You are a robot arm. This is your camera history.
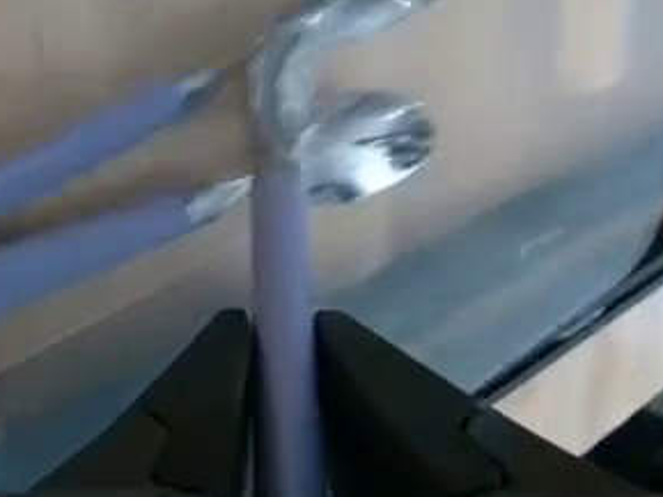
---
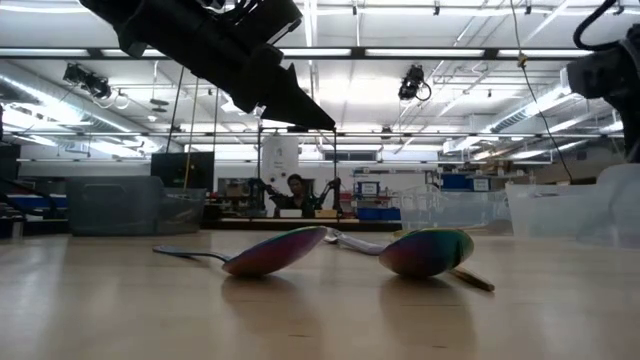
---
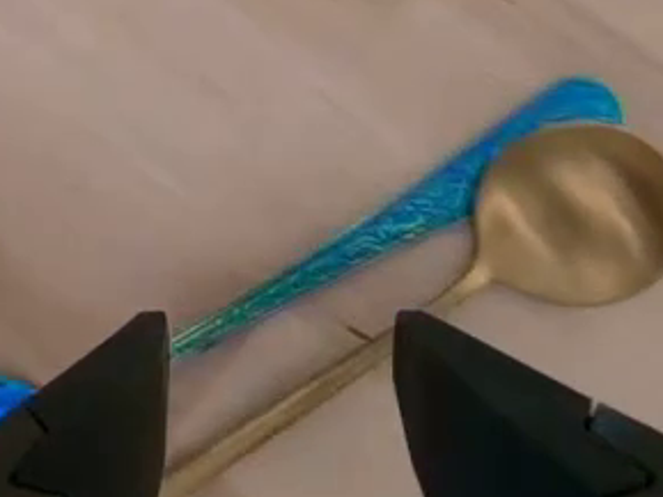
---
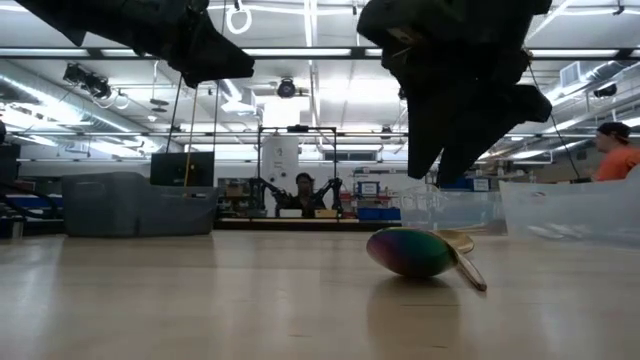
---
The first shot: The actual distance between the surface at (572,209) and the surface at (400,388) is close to 266 millimetres.
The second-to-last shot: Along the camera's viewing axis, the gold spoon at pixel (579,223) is 170 millimetres out.
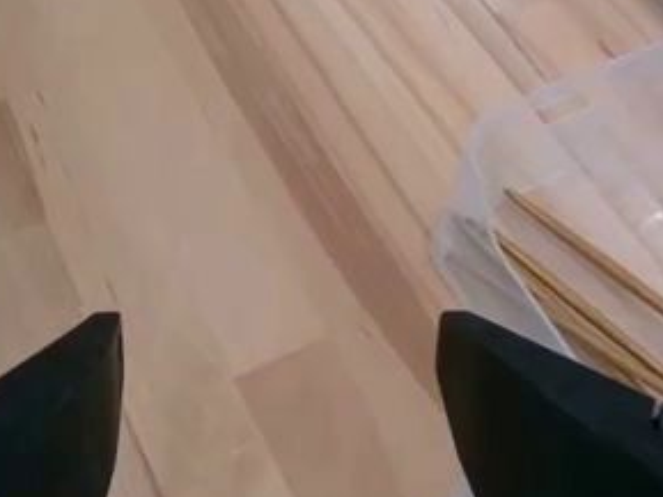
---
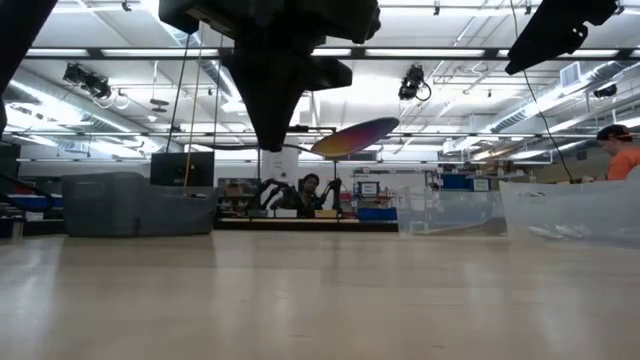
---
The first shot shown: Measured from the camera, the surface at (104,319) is 199 millimetres away.
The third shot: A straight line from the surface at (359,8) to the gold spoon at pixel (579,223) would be 67 millimetres long.
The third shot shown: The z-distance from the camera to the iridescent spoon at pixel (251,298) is 168 millimetres.
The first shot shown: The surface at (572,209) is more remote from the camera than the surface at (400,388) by 247 millimetres.
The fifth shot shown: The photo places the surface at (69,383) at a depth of 76 millimetres.
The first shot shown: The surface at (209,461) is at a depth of 63 millimetres.
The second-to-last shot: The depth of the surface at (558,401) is 82 millimetres.
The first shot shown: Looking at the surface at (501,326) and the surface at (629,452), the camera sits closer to the surface at (501,326).
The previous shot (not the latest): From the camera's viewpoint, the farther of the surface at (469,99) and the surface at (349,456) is the surface at (469,99).
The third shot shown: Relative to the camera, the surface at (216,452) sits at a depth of 169 millimetres.
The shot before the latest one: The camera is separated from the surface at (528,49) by 433 millimetres.
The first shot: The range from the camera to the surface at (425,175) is 268 millimetres.
